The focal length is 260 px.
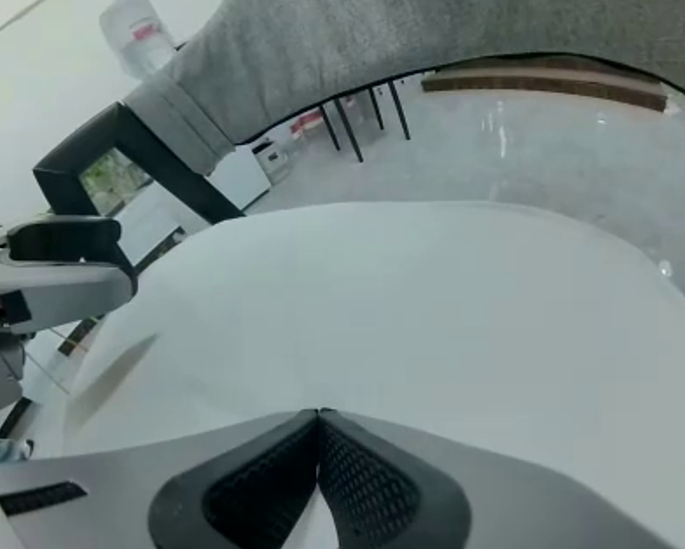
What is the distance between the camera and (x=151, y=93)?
0.194m

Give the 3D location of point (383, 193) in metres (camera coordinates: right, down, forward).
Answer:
(0.177, -0.345, 1.104)

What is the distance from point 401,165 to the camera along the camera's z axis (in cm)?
121.6

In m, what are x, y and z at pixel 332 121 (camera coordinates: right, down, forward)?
(-0.053, -1.028, 1.645)

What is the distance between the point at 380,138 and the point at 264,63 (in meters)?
1.460

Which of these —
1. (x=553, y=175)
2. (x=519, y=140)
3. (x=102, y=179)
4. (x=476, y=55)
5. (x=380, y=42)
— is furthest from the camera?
(x=102, y=179)

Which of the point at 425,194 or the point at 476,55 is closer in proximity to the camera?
the point at 476,55

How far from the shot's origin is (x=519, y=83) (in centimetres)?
146.3

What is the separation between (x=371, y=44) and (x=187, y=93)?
18.2 cm

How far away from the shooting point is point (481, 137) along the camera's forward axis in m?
1.170

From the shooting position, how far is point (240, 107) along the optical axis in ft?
0.789

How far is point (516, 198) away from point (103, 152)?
1.051 m

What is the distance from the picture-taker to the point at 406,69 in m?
0.204

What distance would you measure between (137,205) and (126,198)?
0.631 feet

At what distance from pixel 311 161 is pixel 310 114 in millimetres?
342

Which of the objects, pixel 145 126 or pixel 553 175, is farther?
pixel 553 175

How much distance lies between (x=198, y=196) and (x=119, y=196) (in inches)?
69.59

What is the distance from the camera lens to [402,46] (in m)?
0.189

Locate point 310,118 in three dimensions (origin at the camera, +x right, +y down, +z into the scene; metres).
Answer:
(-0.203, -1.044, 1.615)

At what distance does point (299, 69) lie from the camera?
0.225 meters

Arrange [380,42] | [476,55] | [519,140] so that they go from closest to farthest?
1. [476,55]
2. [380,42]
3. [519,140]

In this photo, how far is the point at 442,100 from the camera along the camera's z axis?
5.510 feet

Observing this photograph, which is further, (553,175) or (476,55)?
(553,175)
